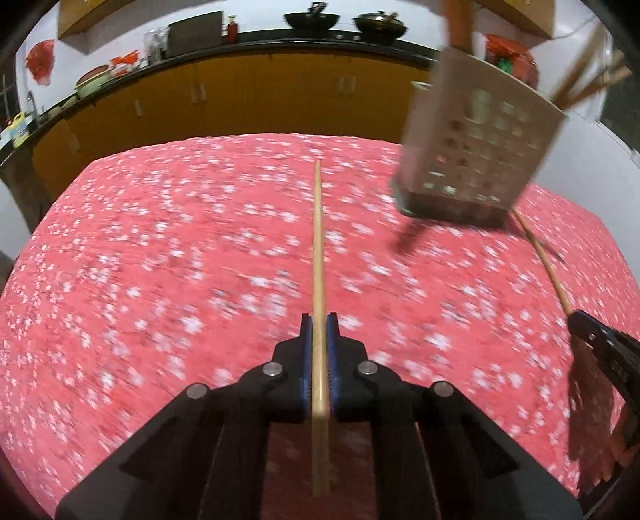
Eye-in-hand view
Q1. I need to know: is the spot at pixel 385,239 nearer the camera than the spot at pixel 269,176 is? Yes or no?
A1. Yes

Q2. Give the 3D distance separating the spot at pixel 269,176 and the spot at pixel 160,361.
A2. 182 mm

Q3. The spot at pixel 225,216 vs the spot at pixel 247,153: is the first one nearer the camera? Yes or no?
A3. Yes

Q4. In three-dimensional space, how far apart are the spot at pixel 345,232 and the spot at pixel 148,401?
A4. 172 mm

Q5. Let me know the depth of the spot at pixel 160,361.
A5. 109 mm

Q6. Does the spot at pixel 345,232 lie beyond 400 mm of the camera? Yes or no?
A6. No

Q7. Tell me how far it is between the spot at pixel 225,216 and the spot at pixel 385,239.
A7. 126 mm

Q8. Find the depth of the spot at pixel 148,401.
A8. 92 mm

